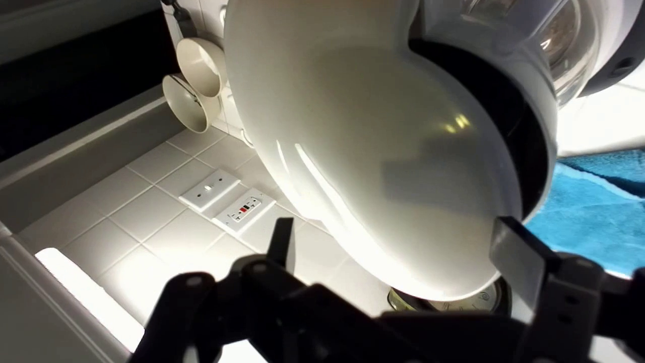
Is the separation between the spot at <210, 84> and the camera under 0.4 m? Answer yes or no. no
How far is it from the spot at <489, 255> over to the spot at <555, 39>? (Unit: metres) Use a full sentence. A straight line from the spot at <489, 255> to the spot at <555, 39> would be 0.299 m long.
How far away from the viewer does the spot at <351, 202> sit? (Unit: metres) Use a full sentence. In camera coordinates, the spot at <351, 202> has a depth of 0.221 m.
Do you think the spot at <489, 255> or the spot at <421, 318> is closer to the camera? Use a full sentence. Comparing how far the spot at <489, 255> and the spot at <421, 318> are from the camera, the nearer is the spot at <421, 318>.
